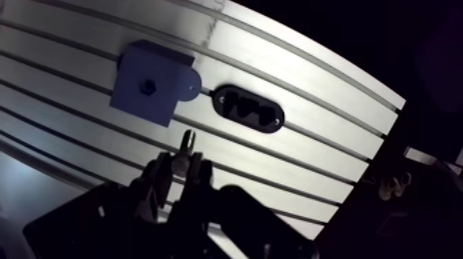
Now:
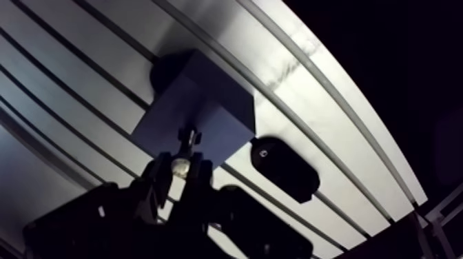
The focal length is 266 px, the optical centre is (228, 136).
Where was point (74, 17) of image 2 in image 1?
[57, 51]
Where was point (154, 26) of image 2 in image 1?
[111, 36]
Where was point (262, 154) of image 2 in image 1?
[221, 101]
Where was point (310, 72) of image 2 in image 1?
[229, 23]
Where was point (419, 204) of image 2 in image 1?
[400, 108]
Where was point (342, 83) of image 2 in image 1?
[256, 21]
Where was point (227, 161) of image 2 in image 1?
[199, 121]
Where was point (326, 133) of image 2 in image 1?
[265, 65]
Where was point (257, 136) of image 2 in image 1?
[211, 88]
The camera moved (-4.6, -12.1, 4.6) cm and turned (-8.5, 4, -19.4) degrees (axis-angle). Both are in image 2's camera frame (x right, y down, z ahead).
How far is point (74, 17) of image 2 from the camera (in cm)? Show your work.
Match in image 1: (57, 51)
Lens distortion: too large to triangulate
Estimated depth ~ 22.0 cm
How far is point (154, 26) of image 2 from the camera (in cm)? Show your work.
Match in image 1: (111, 36)
Lens distortion: too large to triangulate
Estimated depth ~ 22.7 cm
